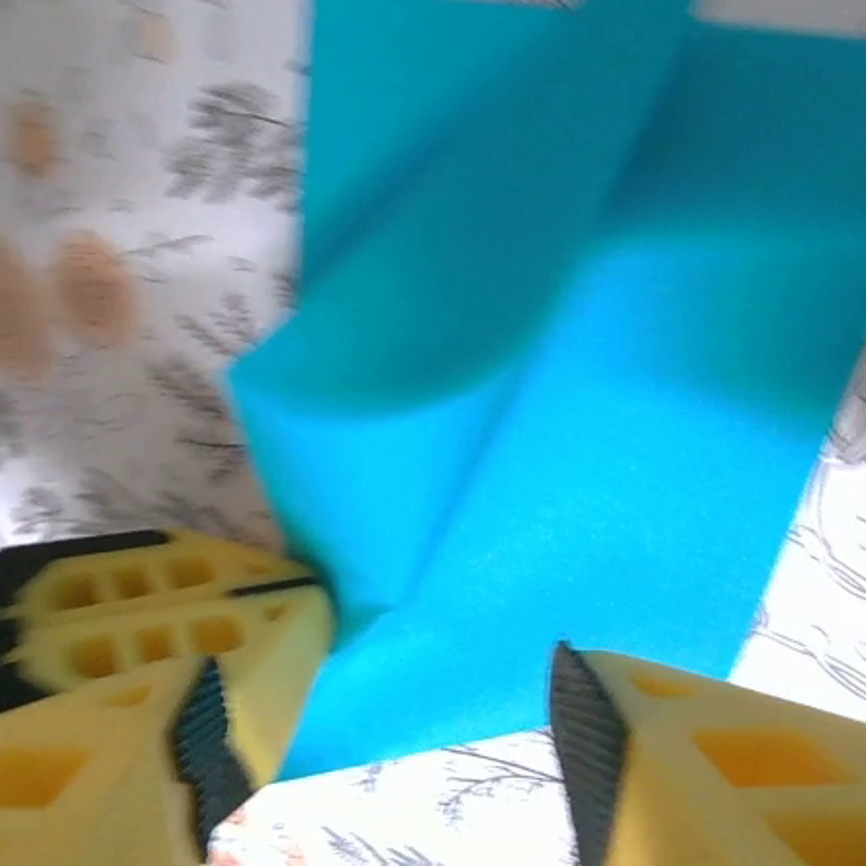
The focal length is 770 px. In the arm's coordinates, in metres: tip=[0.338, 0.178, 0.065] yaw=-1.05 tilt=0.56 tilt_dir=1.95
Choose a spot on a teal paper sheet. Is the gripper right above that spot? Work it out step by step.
Teal paper sheet: pixel (606, 224)
Going straight down, the gripper lands at: (548, 500)
Error right in the image ≈ 0.007 m
Error up in the image ≈ 0.050 m
Image right, in the arm's axes = (cos(yaw), sin(yaw)) = (cos(-1.05), sin(-1.05)) = (0.498, -0.867)
Image up, in the arm's axes = (-sin(yaw), cos(yaw)) = (0.867, 0.498)
Move = error right × image right + error up × image up = 0.007 × (0.498, -0.867) + 0.050 × (0.867, 0.498) = (0.047, 0.019) m
Goal = tip + move = (0.338, 0.178) + (0.047, 0.019) = (0.385, 0.197) m
Length of the move = √(0.047² + 0.019²) = 0.051 m
Lined up (within 0.02 m)? 0.051 ≥ 0.02, so no
